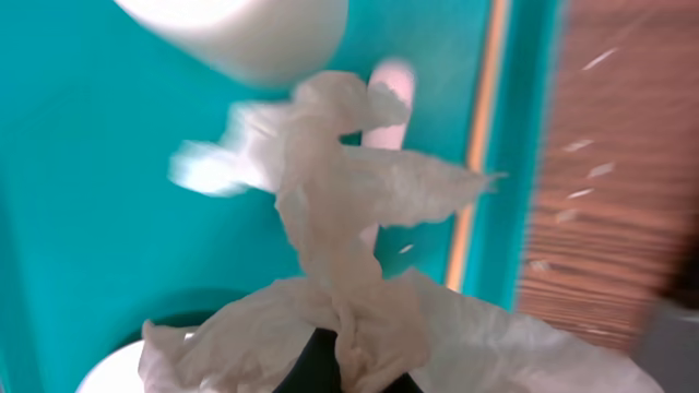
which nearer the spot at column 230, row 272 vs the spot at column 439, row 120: the spot at column 439, row 120
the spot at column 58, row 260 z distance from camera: 213mm
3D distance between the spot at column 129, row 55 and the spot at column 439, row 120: 161mm
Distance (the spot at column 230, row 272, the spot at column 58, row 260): 108mm
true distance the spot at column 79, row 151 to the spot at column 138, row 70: 59mm
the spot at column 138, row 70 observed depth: 181mm
